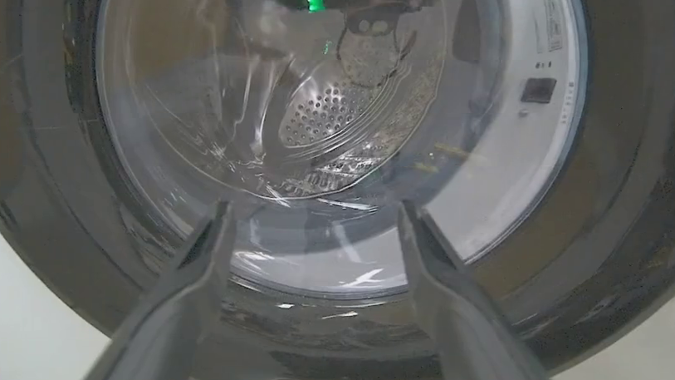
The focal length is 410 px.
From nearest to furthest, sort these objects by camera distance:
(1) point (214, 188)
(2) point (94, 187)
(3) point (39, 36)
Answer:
1. (3) point (39, 36)
2. (2) point (94, 187)
3. (1) point (214, 188)

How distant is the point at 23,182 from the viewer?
0.270 m

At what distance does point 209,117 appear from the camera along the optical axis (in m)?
0.334

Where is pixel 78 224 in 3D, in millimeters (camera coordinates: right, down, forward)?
(-195, 26, 296)

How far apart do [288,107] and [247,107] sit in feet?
0.115

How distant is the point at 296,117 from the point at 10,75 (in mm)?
203

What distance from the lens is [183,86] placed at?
315 millimetres

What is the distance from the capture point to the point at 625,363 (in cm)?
71.6

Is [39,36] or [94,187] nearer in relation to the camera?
[39,36]

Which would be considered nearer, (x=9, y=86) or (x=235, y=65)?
(x=9, y=86)

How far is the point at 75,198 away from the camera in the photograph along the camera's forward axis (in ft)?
0.955

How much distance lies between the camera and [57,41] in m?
0.252

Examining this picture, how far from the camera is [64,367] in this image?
1.277 feet

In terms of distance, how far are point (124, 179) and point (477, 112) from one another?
0.310 meters

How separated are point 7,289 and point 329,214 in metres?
0.290

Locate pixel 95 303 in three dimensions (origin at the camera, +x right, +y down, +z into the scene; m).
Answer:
(-0.196, 0.092, 0.317)

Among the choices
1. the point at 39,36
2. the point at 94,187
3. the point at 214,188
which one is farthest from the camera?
the point at 214,188

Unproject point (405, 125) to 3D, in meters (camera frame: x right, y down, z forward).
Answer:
(0.062, -0.059, 0.380)

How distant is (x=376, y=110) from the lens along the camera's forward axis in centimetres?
36.4

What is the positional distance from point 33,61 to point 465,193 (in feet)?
1.208

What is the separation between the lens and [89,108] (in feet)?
0.936

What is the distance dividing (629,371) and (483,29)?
2.290 ft

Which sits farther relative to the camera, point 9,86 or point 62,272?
point 62,272
